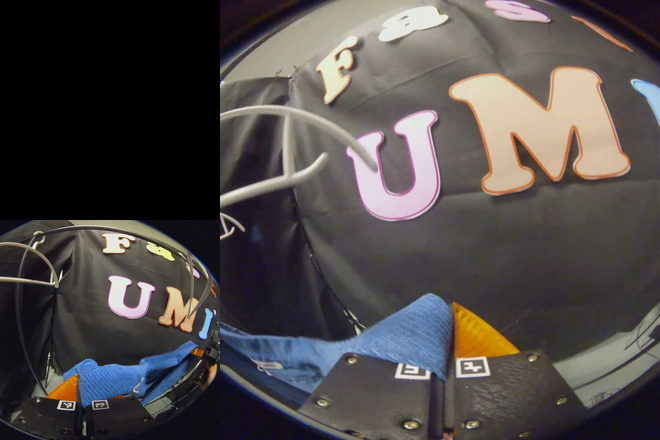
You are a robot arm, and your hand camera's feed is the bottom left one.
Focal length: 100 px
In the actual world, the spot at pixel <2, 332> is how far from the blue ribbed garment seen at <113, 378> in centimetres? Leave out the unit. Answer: 43.9
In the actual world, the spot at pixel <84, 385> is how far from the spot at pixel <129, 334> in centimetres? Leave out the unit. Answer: 58.9
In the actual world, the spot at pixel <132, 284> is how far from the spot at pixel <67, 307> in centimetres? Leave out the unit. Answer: 47.9
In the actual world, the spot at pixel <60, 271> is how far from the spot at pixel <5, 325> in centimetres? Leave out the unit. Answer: 51.9
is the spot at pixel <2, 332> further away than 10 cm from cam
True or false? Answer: true
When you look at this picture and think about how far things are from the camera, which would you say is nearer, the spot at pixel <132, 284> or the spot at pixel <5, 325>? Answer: spot at pixel <5, 325>
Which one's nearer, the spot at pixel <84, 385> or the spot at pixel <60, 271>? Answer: spot at pixel <84, 385>
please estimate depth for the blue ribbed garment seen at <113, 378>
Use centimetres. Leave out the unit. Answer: 9.9
